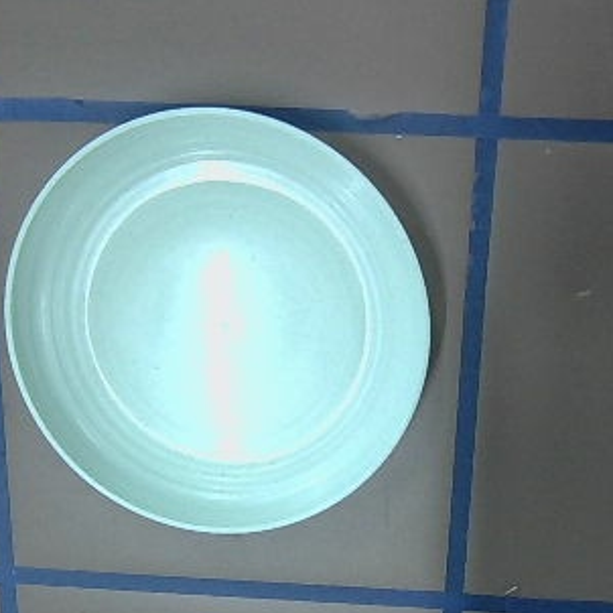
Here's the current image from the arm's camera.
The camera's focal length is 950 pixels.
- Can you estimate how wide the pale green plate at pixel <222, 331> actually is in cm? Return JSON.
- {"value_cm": 19.5}
